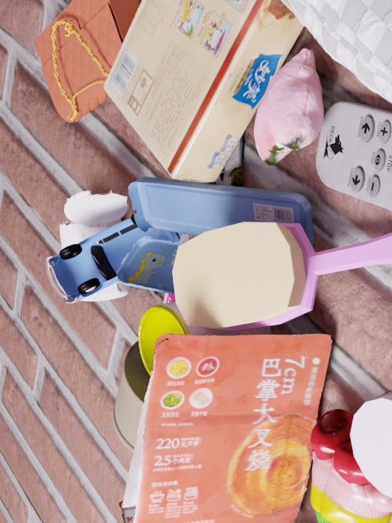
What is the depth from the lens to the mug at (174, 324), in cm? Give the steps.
Edge pixels: (145, 370), (268, 327)
Physical size across the view ≈ 13.0 cm
Size in pixels = √((268 − 145)² + (370 − 327)²) = 130 px
Focal length ≈ 670 px
Depth = focal length × physical size ÷ size in pixels = 670 × 13.0 ÷ 130 = 67.0 cm
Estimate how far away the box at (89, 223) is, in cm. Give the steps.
Edge pixels: (91, 192), (90, 301)
Physical size across the view ≈ 12.8 cm
Size in pixels = √((91 − 90)² + (301 − 192)²) = 109 px
Depth = focal length × physical size ÷ size in pixels = 670 × 12.8 ÷ 109 = 78.7 cm
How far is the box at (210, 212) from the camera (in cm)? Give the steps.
Edge pixels: (131, 202), (313, 222)
Physical size across the view ≈ 17.8 cm
Size in pixels = √((313 − 131)² + (222 − 202)²) = 183 px
Depth = focal length × physical size ÷ size in pixels = 670 × 17.8 ÷ 183 = 65.2 cm
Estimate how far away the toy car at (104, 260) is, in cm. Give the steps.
Edge pixels: (45, 260), (178, 244)
Physical size across the view ≈ 14.7 cm
Size in pixels = √((178 − 45)² + (260 − 244)²) = 134 px
Depth = focal length × physical size ÷ size in pixels = 670 × 14.7 ÷ 134 = 73.5 cm
